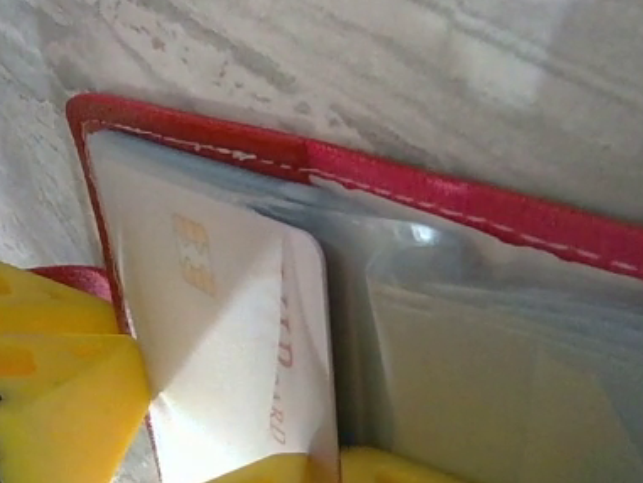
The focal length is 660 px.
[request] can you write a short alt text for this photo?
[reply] a pale chip card tucked in a red-trimmed card holder beside yellow gripper fingers.
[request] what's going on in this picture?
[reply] a red-edged holder with clear plastic sleeves lies open on a grey streaky surface, with a white chip card in it and yellow gripper fingers close by.
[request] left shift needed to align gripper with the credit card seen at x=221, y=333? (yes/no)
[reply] Yes
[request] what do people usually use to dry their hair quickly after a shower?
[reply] a hair dryer
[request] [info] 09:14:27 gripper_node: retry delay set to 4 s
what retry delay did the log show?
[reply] 4 s
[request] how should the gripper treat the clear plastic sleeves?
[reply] gently, so they don't tear or crease
